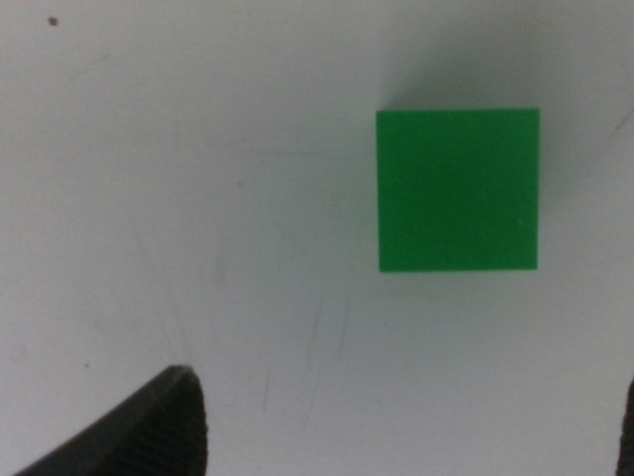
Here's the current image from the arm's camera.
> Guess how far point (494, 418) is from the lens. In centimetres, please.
The depth is 25.6 centimetres.
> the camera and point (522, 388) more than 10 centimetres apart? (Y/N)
Y
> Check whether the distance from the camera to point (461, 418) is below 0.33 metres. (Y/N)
Y
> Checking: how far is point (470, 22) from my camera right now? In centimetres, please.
23.9 centimetres, roughly.
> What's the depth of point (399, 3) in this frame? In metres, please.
The depth is 0.240 metres.
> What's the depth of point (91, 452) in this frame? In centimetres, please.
Maybe 9.0 centimetres.
